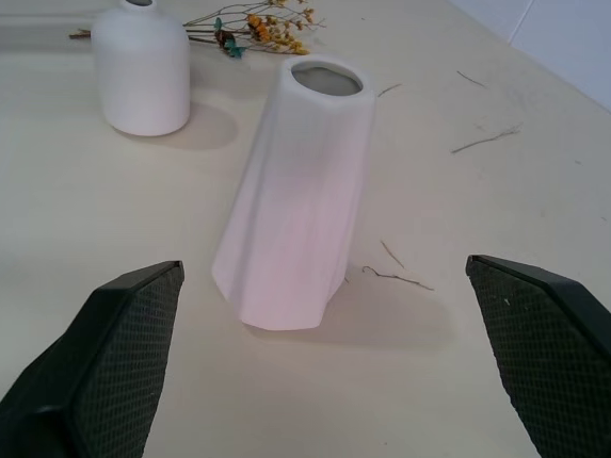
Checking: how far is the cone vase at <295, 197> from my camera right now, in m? Depth: 0.208 m.
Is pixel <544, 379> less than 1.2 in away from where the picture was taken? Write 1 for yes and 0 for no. 0
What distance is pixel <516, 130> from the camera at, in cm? 50.2 cm, roughly.
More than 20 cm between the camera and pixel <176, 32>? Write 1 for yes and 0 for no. 1
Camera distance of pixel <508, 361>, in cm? Around 8.6 cm.
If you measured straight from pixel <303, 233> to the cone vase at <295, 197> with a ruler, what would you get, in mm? Around 20 mm.
